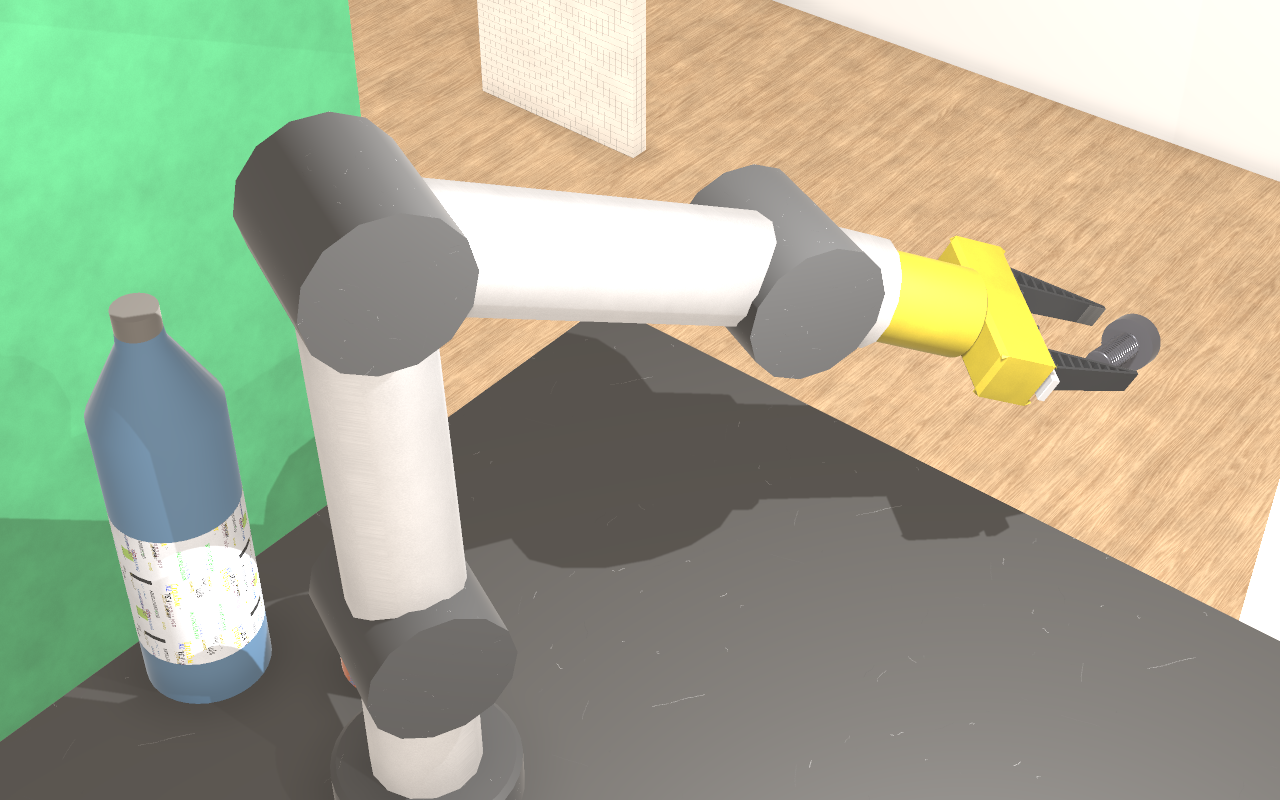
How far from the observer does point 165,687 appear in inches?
51.97

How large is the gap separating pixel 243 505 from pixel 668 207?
365 mm

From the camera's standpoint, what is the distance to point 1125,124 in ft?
10.856

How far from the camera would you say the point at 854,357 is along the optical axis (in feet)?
9.260

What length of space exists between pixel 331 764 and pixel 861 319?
1.466 ft

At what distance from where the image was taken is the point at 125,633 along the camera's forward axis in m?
1.831

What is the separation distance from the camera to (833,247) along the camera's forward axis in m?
1.146

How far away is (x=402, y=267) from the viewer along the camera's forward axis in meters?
0.935

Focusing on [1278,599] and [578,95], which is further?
[578,95]

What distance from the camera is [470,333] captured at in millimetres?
2868

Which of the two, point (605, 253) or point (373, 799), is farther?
point (373, 799)

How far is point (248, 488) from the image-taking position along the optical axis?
1.886m

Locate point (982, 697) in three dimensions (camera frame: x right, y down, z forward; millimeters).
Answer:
(238, 207, 1325)

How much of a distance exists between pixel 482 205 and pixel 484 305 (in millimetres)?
53

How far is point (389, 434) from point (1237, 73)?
244.5 centimetres

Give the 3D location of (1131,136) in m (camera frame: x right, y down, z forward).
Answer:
(0.846, -0.454, 3.286)

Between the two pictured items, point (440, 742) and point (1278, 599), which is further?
point (1278, 599)
